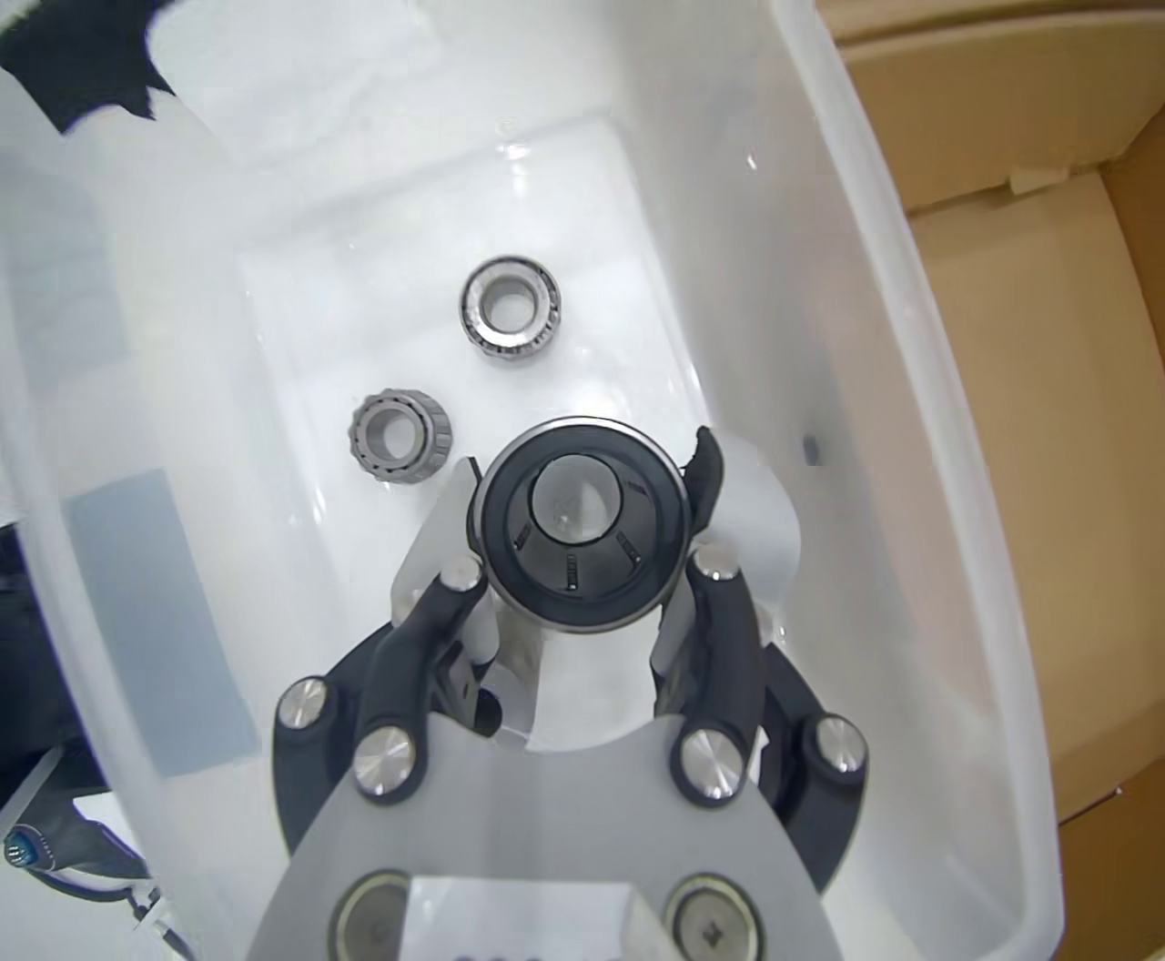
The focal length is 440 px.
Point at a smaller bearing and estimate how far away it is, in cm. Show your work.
Pixel: (386, 409)
Endpoints: (349, 436), (451, 436)
Span in the image = 451 − 349 = 102 px
Physical span ≈ 3.7 cm
Depth = focal length × physical span ÷ span in the image = 440 × 3.7 ÷ 102 = 16.0 cm
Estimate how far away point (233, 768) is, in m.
0.182
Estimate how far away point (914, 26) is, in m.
0.105
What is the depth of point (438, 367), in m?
0.178
